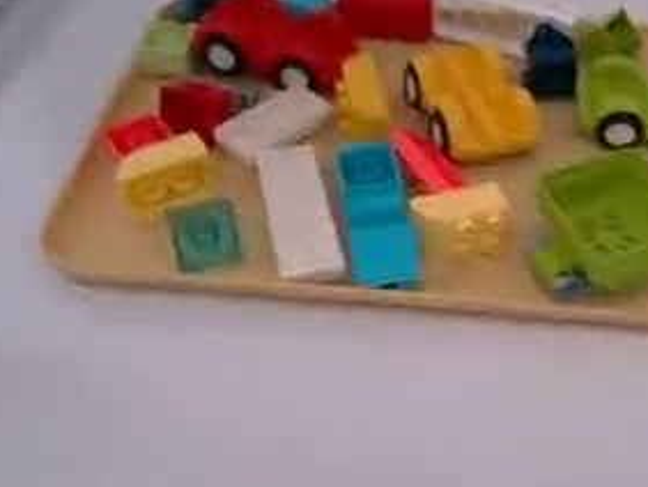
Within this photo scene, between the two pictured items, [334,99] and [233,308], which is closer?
[233,308]

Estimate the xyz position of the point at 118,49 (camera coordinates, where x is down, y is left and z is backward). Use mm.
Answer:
(-130, 135, -626)

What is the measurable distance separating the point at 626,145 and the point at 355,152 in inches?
6.52

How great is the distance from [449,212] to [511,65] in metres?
0.185

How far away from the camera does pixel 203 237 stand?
18.90 inches

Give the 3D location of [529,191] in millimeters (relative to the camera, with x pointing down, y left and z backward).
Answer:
(-30, -117, -505)

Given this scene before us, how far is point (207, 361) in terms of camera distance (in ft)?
1.438

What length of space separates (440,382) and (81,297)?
0.184 metres

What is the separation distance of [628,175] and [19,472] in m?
0.319

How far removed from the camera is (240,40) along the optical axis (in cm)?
56.2

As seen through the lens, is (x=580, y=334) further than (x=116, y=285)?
No

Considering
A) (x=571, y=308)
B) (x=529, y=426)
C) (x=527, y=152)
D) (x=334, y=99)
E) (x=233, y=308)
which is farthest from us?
(x=334, y=99)

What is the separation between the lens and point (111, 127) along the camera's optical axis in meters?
0.556

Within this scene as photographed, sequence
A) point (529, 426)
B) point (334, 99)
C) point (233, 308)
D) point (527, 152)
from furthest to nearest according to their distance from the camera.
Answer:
point (334, 99) → point (527, 152) → point (233, 308) → point (529, 426)

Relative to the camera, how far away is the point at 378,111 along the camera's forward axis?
527 millimetres

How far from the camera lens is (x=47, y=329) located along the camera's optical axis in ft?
1.502

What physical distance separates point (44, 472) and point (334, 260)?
0.519ft

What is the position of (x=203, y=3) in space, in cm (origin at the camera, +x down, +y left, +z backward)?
(-15.9, 7.8, -61.3)

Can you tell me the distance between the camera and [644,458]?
0.386 meters

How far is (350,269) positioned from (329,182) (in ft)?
0.231

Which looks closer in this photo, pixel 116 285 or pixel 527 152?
pixel 116 285

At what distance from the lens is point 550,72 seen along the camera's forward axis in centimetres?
54.9

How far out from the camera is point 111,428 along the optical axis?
41.7 cm
